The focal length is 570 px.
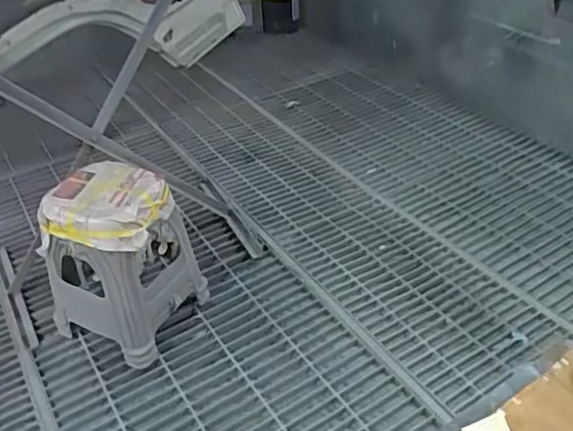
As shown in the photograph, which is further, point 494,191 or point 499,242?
point 494,191

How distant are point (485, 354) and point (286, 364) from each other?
619 mm

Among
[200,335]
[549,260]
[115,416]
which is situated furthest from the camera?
[549,260]

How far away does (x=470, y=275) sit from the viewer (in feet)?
6.70

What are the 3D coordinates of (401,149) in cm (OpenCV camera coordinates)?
(57.1, -32.7, 281.5)

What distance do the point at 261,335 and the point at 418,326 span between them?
1.689 feet

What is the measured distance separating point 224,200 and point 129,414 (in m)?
0.98

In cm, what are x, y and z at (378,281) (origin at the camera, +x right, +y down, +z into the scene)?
(33.1, 23.7, 204.6)

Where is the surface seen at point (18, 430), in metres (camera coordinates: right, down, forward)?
(-0.762, 0.611, 1.616)

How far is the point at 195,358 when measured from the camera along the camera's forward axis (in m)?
1.81

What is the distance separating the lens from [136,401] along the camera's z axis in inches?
66.47

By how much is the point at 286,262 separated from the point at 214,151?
907mm

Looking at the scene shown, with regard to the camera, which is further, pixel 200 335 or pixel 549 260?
pixel 549 260

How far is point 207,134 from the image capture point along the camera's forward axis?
9.541 ft

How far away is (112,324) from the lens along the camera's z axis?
5.576ft

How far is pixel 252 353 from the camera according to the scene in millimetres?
1824

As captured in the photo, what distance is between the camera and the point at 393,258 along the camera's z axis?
7.058 ft

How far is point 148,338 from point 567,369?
47.46 inches

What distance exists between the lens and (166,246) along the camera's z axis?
1753 millimetres

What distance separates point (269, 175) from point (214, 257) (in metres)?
0.63

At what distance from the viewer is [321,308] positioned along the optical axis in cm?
195.3

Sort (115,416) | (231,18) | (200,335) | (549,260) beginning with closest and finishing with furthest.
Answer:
(115,416) < (200,335) < (549,260) < (231,18)

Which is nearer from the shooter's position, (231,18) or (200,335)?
(200,335)
